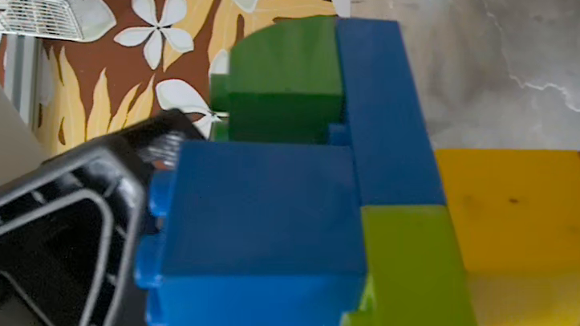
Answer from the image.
Input: Someone wants to drag the small green brick located at (x=277, y=93) to the blue brick located at (x=384, y=120). Do they drag it right or left in the picture?
Output: right
Input: Is the 0.033 meters finger gap wide enough to fit the blue brick located at (x=384, y=120)?
Output: yes
